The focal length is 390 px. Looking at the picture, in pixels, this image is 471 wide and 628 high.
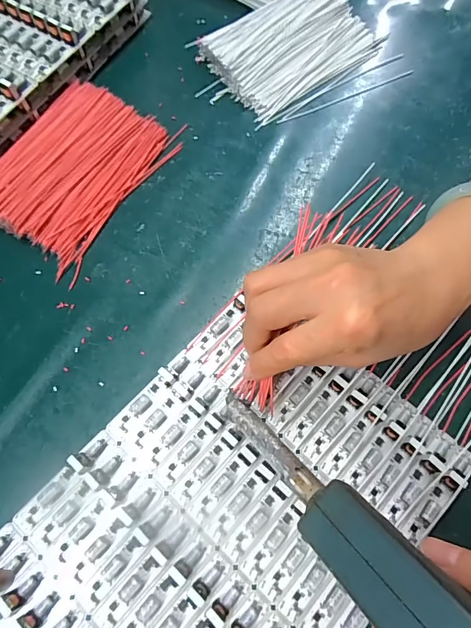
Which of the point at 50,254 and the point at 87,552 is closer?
the point at 87,552

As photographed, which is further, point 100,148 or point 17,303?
point 100,148

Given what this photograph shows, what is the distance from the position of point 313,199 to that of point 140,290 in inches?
6.27

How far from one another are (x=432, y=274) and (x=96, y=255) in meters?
0.239

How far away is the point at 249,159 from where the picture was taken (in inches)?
13.54

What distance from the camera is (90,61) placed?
375mm

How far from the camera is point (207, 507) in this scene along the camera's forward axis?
0.242 meters

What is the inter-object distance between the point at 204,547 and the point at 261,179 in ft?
0.909

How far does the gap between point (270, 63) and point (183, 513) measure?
38.1 centimetres

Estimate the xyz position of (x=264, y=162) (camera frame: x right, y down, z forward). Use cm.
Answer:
(2.5, -13.0, 34.2)

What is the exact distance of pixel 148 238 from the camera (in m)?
0.318

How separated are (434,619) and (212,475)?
0.505 ft

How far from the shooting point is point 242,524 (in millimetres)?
237

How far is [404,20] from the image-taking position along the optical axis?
1.304ft

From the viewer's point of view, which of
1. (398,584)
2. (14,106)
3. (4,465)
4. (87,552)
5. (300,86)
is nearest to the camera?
(398,584)

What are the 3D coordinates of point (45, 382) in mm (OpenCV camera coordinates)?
(-130, 47, 275)

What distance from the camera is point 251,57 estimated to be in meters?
0.366

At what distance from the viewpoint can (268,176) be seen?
338mm

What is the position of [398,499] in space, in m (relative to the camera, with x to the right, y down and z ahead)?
(0.102, 0.117, 0.240)

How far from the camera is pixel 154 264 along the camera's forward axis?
1.017 ft

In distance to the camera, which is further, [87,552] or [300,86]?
[300,86]

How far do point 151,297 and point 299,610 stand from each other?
0.734 ft

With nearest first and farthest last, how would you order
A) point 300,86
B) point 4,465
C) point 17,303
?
point 4,465 → point 17,303 → point 300,86
